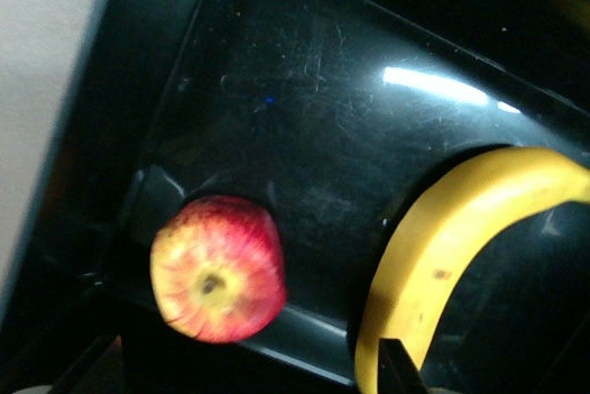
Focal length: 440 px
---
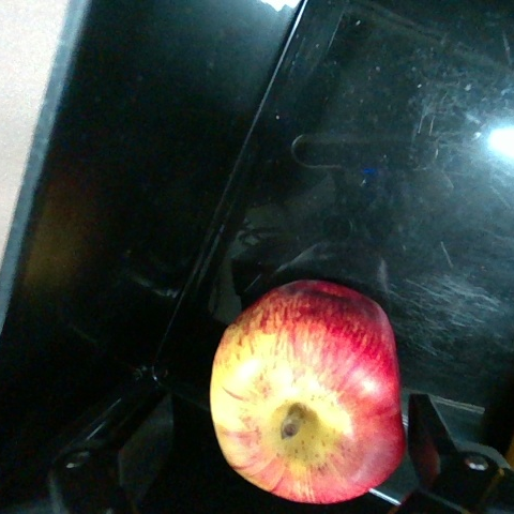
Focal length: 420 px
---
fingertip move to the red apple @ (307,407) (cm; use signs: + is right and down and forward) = [0.8, -2.1, -3.7]
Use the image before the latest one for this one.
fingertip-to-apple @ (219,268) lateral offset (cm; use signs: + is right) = -1.7
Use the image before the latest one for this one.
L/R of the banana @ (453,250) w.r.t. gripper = right
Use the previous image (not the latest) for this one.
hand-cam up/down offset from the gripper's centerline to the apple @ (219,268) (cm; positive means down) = -2.6
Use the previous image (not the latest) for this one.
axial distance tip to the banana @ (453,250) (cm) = 6.5
